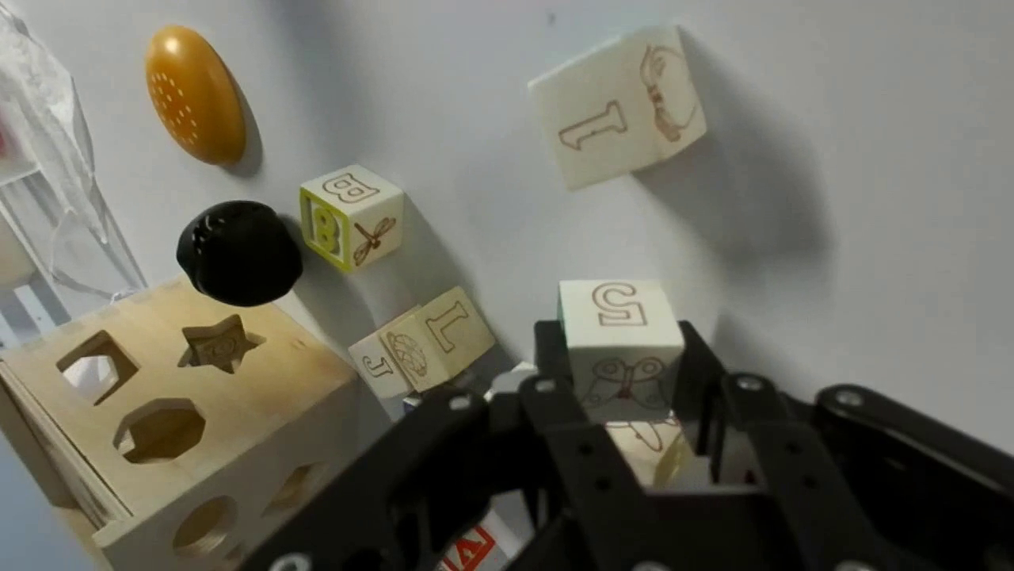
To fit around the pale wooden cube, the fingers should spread 2.9 cm.
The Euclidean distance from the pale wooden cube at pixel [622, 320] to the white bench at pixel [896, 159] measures 7.4 cm.
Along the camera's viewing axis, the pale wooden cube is 15.8 cm out.
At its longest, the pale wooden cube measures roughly 4.1 cm.
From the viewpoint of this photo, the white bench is 13.5 cm away.
